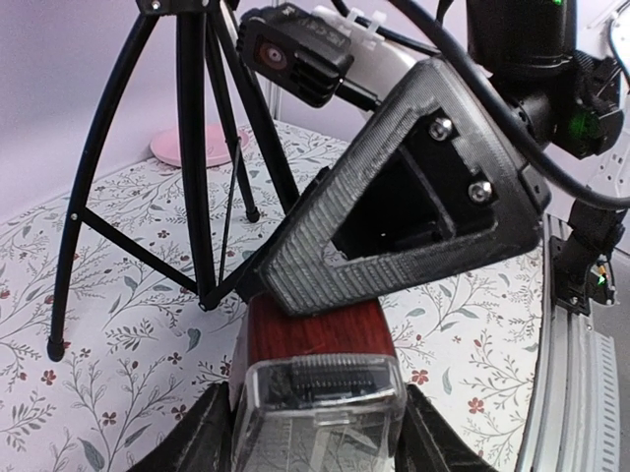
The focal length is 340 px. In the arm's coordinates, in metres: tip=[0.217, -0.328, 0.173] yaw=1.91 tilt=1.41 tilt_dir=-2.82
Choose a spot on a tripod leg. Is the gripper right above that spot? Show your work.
Tripod leg: at (145, 24)
Going straight down, the gripper lands at: (313, 401)
Offset right in the image ~ -0.110 m
Offset up in the image ~ 0.144 m
Image right, in the arm's axes = (cos(yaw), sin(yaw)) = (cos(1.91), sin(1.91)) = (-0.333, 0.943)
Image up, in the arm's axes = (-sin(yaw), cos(yaw)) = (-0.943, -0.333)
Move = offset right * image right + offset up * image up = -0.110 * (-0.333, 0.943) + 0.144 * (-0.943, -0.333) = (-0.099, -0.152) m
Goal = tip + move = (0.217, -0.328) + (-0.099, -0.152) = (0.118, -0.480) m
Distance to move = sqrt((-0.099)**2 + (-0.152)**2) = 0.181 m
Lined up (within 0.02 m)? 0.181 >= 0.02, so no
